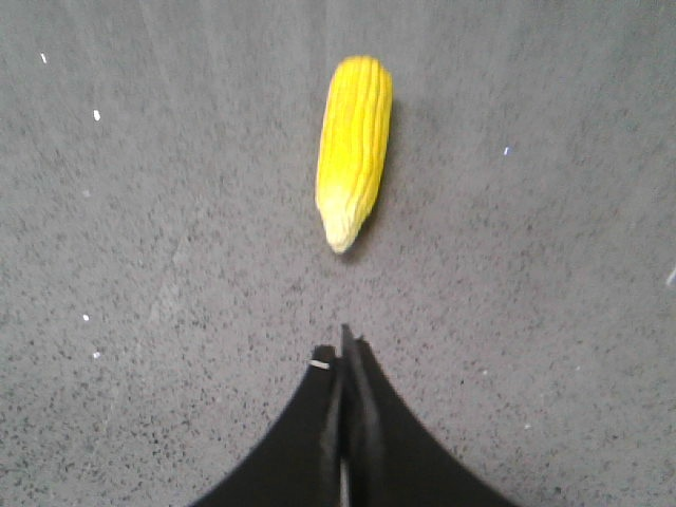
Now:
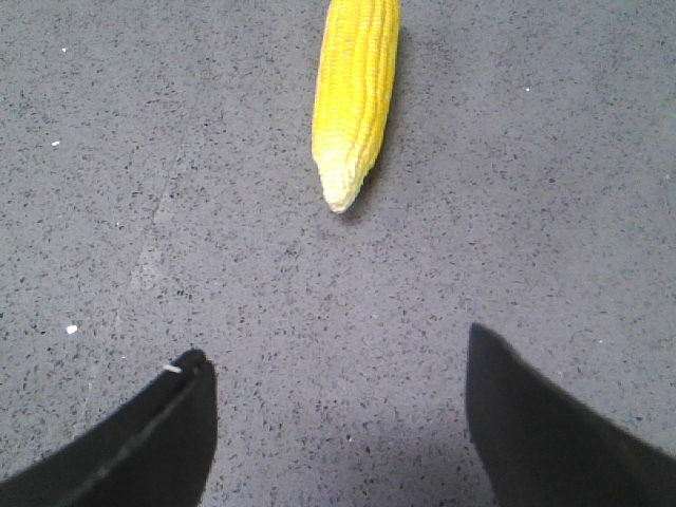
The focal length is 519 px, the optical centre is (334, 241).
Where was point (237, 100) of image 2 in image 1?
[249, 158]
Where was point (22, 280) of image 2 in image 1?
[52, 311]
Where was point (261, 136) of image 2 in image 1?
[270, 188]
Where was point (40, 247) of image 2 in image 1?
[70, 283]
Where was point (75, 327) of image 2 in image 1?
[99, 353]
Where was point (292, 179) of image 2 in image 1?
[297, 224]
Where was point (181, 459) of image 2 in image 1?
on the gripper
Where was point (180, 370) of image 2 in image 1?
on the gripper
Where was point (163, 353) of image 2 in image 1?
[178, 376]
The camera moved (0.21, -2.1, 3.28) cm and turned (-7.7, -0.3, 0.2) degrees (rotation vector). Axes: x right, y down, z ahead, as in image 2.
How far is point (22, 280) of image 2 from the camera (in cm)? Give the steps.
In image 1: (52, 311)
Lens distortion: small
Without the rotation = (52, 311) rotated by (7.7, 0.3, -0.2) degrees = (58, 242)
Parallax in y = 242 - 280 = -38 px
Pixels from centre = 242 - 241 = 1 px
Depth = (focal length × move down - pixels from centre × move ahead) / parallax = (519 × (-2.1) - 1 × 3.28) / (-38) = (-1089.9 - 3.28) / (-38) = -1093.18 / (-38) = 28.8 cm
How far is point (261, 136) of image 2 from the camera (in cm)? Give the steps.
In image 1: (270, 188)
Lens distortion: small
Without the rotation = (270, 188) rotated by (7.7, 0.3, -0.2) degrees = (271, 116)
Parallax in y = 116 - 136 = -20 px
Pixels from centre = 116 - 241 = -125 px
Depth = (focal length × move down - pixels from centre × move ahead) / parallax = (519 × (-2.1) - (-125) × 3.28) / (-20) = (-1089.9 - (-410)) / (-20) = -679.9 / (-20) = 34.0 cm
